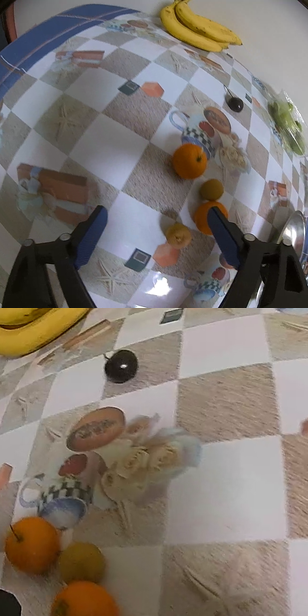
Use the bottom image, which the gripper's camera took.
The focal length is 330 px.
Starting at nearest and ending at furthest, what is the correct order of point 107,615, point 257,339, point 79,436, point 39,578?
point 107,615 < point 39,578 < point 257,339 < point 79,436

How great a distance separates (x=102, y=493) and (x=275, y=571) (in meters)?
0.118

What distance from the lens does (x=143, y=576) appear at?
0.555 feet

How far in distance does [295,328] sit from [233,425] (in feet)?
0.333

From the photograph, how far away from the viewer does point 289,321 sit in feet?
0.735

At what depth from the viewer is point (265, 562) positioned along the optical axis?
145 millimetres

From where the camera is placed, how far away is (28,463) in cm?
26.8

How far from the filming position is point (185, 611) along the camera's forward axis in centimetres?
14.9

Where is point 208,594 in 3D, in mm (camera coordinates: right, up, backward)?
(26, -63, -149)

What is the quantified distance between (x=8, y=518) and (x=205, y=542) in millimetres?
166

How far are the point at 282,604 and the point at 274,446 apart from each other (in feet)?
0.282

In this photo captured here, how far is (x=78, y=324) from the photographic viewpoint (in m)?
0.381

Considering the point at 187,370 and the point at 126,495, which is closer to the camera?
the point at 126,495

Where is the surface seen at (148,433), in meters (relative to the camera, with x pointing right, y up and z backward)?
(-0.004, 0.019, -0.221)

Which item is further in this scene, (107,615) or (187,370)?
(187,370)

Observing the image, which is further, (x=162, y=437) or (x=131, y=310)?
(x=131, y=310)

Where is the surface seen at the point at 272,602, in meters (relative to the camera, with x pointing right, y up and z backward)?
(0.054, -0.062, -0.133)

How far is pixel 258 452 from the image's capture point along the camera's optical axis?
177 mm

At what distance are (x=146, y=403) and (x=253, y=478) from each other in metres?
0.102

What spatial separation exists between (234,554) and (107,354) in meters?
0.221

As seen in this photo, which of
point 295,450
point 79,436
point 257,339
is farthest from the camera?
point 79,436

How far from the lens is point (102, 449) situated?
0.764 ft

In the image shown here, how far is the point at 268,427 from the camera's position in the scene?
7.17 inches
